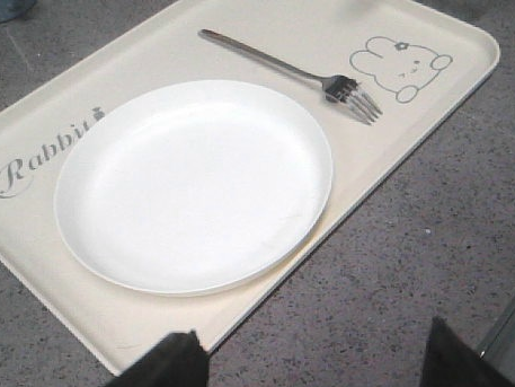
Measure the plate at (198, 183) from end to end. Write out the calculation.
Real span: about 18.3 cm
Opposite edges: (55, 216), (331, 160)
Span in the image = sqrt((331 - 55)^2 + (216 - 160)^2) = 282 px
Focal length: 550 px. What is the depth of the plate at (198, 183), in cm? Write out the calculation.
Distance from the camera = focal length * real span / span in the image = 550 * 18.3 / 282 = 35.7 cm
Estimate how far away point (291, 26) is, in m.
0.482
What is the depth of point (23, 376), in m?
0.319
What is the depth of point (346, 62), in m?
0.451
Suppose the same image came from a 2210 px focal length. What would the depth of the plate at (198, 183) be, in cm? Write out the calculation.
Distance from the camera = focal length * real span / span in the image = 2210 * 18.3 / 282 = 143.4 cm
